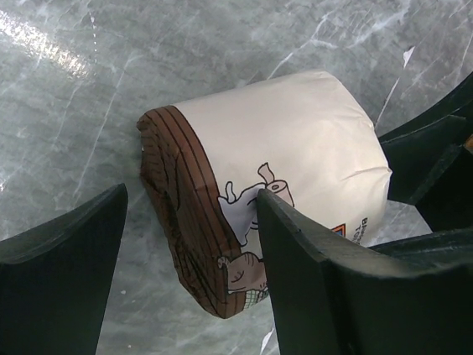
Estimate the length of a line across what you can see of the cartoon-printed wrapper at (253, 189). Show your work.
Physical size ≈ 12.9 cm
Edges: (162, 224), (378, 143)
Size in the image = √((378 - 162)² + (224 - 143)²) = 231 px
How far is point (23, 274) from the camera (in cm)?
6.7
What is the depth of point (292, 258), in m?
0.09
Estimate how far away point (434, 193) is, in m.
0.21
